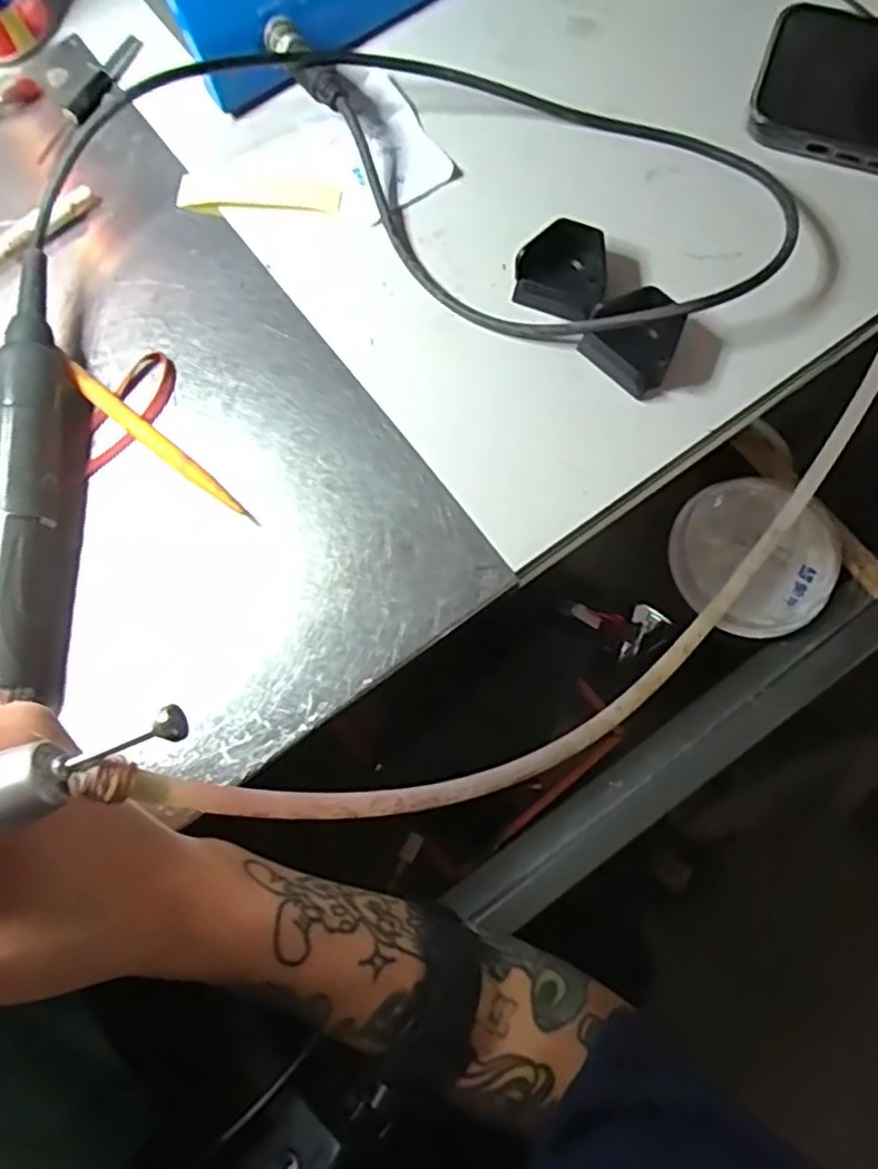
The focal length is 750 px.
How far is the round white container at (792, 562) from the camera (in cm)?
39.4
